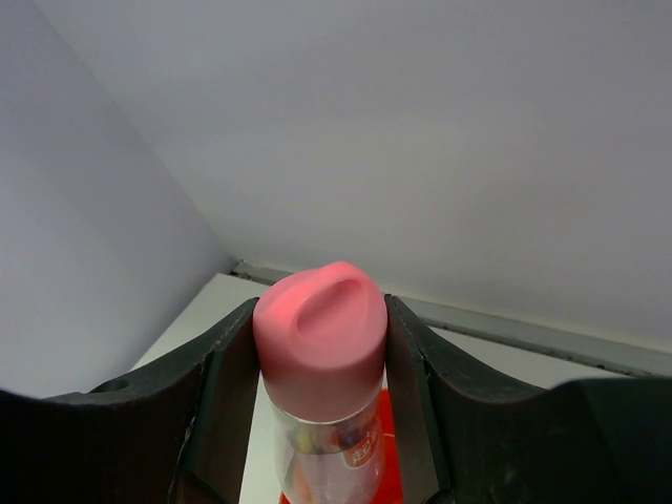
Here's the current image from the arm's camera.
From the viewpoint of this photo, pixel x=419, y=113 is 30.3cm away.
For pixel x=309, y=331 versus pixel x=85, y=205, closer to the camera is pixel x=309, y=331.
Pixel x=303, y=250 is at a depth of 54.2cm.
The camera sees pixel x=480, y=208 at a depth of 33.6cm.
Pixel x=398, y=386 lies at a distance from pixel x=303, y=250 of about 43.4cm.
The camera is separated from pixel x=379, y=302 by 13.4cm.
The range from the camera to pixel x=398, y=386 is 11.5cm.
